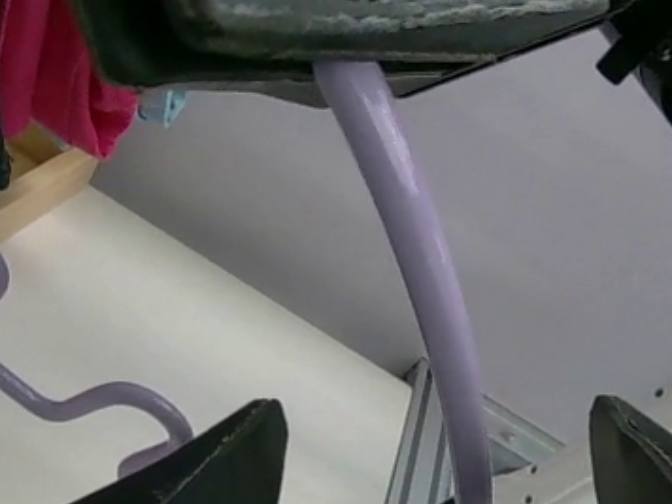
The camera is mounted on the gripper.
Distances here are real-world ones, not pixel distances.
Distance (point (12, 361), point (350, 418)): 11.7 inches
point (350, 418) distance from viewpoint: 28.0 inches
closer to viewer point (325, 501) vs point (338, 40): Point (338, 40)
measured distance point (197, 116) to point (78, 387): 11.4 inches
